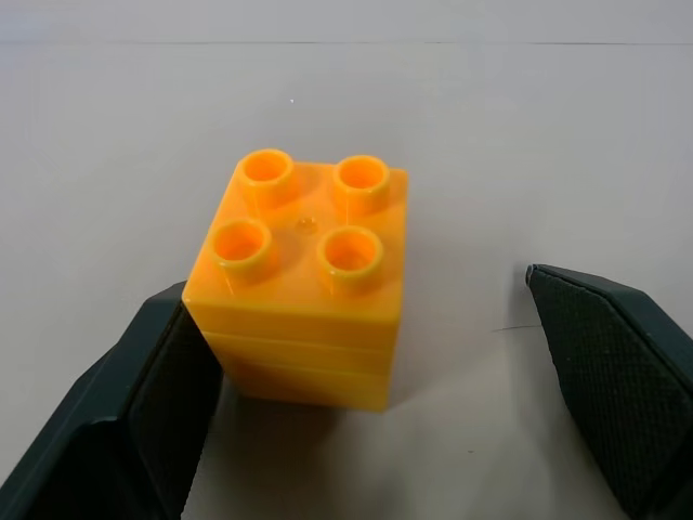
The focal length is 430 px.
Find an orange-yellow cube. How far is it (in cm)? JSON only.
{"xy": [292, 295], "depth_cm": 6.4}
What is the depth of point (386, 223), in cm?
7.3
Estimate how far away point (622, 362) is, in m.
0.065
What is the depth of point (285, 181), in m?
0.075
